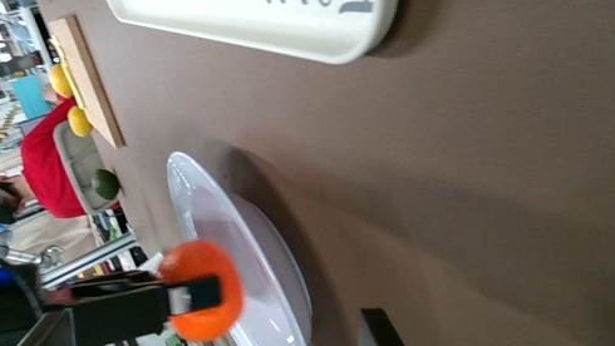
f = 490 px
- Horizontal and vertical move so the jaws point at the plate at pixel (269, 332) in centimeters? Positive means right and up.
= [3.0, -12.6]
- side-to-side offset of the orange at pixel (200, 257) from fingertips
Measure in centimeters. Count right as positive.
= -2.3
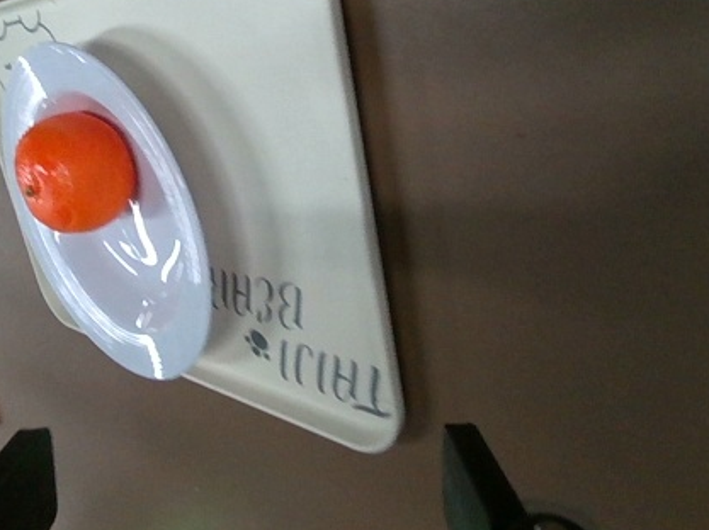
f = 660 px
- Horizontal and vertical move so the jaws point at the orange at pixel (72, 158) in centimeters? Positive means right and up.
= [-11.4, 5.5]
- side-to-side offset of the plate at pixel (128, 277) from fingertips
Measure in centimeters. Positive means right.
= -10.7
